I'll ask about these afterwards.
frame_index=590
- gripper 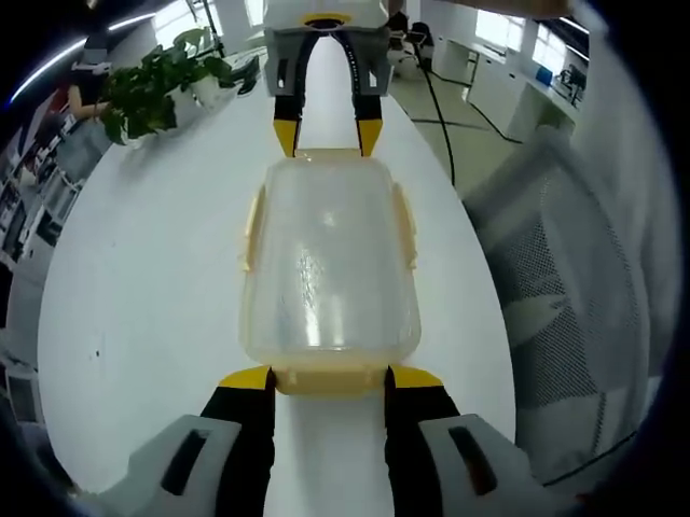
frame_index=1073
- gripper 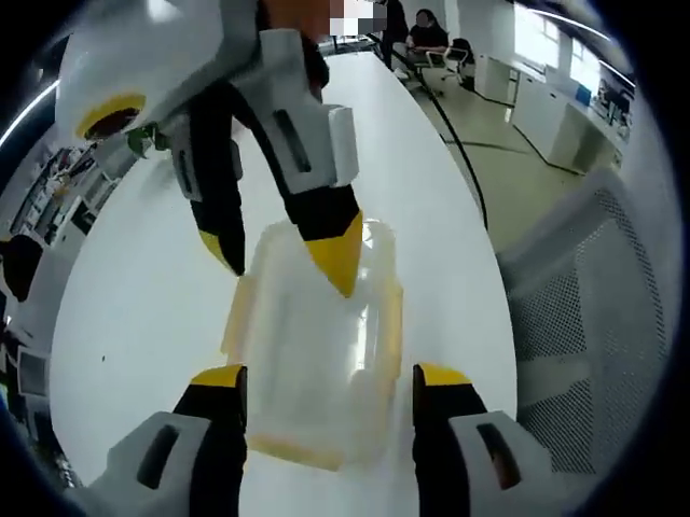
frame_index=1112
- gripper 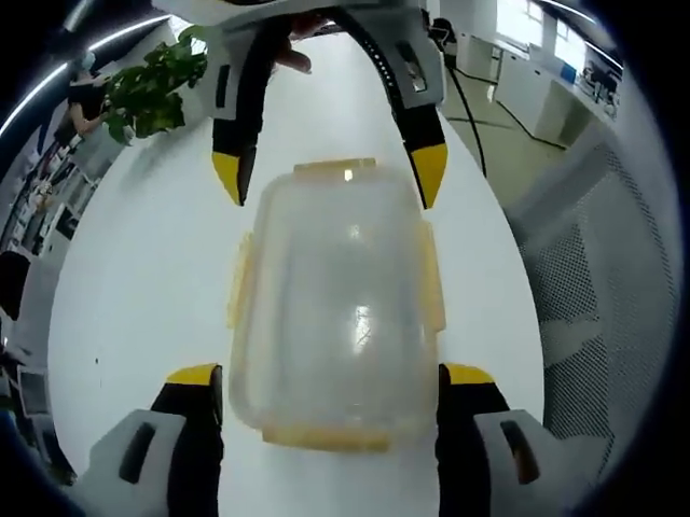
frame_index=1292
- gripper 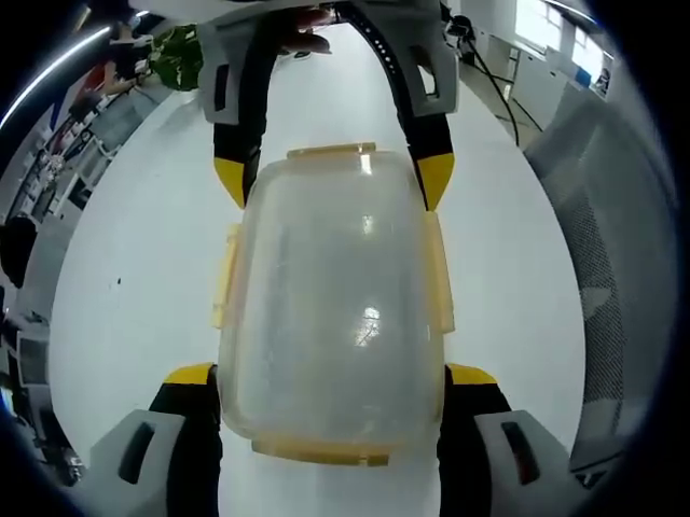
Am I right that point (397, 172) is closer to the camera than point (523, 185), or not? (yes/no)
yes
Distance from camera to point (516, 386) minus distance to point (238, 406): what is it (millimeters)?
The gap is 22 millimetres.
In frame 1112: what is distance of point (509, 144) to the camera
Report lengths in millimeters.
Around 1370 millimetres.
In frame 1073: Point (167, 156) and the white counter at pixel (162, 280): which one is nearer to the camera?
The white counter at pixel (162, 280) is closer to the camera.
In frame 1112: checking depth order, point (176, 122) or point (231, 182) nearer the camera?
Point (231, 182) is in front.
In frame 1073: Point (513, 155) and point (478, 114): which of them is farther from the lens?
Point (478, 114), it's more distant.
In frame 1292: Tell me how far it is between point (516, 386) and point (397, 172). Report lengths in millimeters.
The distance is about 197 millimetres.
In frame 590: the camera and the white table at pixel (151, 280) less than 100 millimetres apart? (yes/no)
no
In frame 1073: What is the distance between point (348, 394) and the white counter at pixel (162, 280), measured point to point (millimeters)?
About 308 millimetres apart.
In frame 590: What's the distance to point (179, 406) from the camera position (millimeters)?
The depth is 172 millimetres.
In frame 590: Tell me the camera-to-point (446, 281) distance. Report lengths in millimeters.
Estimated at 230 millimetres.
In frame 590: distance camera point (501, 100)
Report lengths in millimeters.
Close to 1415 millimetres.
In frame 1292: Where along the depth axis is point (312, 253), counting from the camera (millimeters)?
The depth is 141 millimetres.
